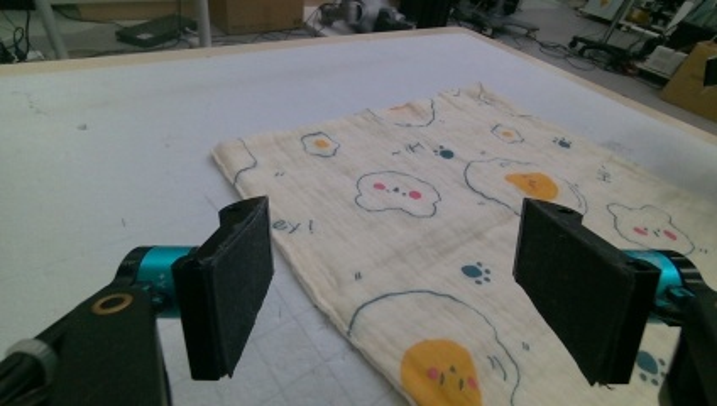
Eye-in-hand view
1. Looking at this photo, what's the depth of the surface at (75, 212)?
18.7 centimetres
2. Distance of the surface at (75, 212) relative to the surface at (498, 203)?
24.7 centimetres
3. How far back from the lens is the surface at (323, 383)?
14.3 centimetres
